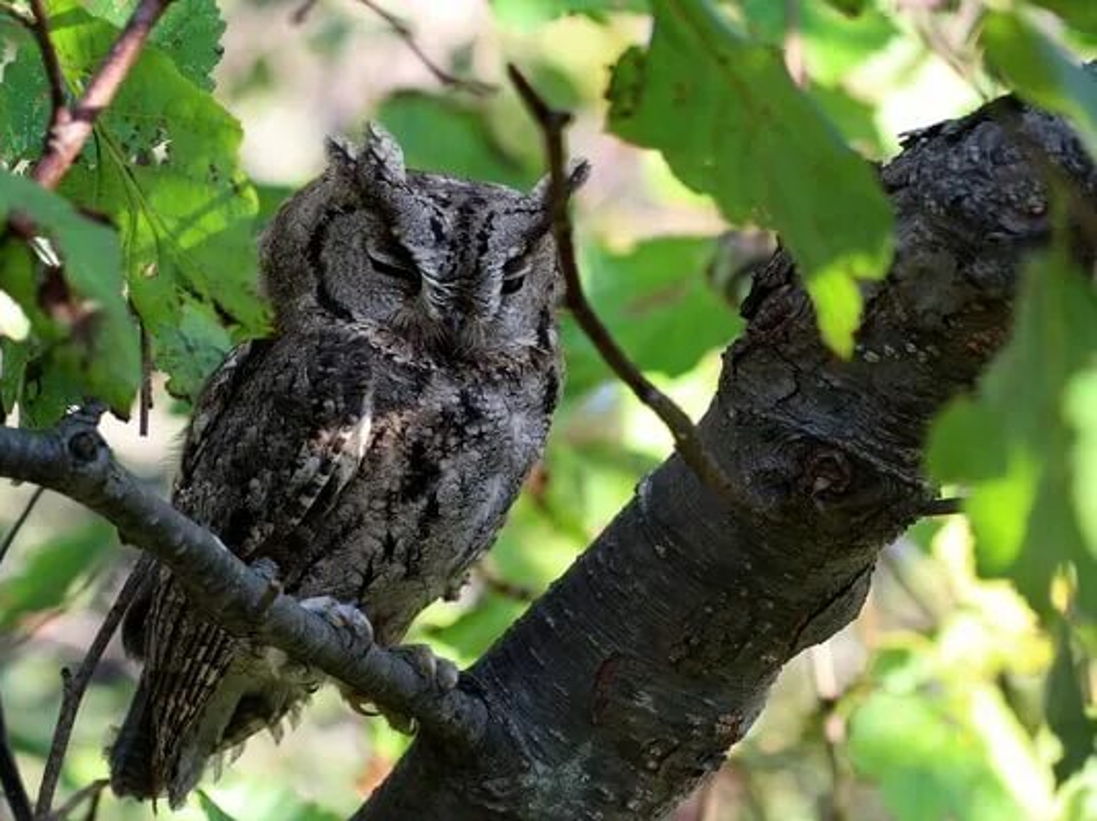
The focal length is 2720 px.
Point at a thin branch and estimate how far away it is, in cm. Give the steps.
Pixel: (587, 311)
Edge pixels: (509, 68), (727, 496)
Size in the image = √((727 − 509)² + (496 − 68)²) = 480 px
Real size ≈ 13.8 cm
Distance = focal length × real size / size in the image = 2720 × 13.8 / 480 = 78.2 cm
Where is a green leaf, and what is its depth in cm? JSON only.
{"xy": [13, 266], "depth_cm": 76.6}
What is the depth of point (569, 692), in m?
1.042
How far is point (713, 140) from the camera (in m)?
0.764
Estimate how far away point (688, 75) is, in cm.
76.3
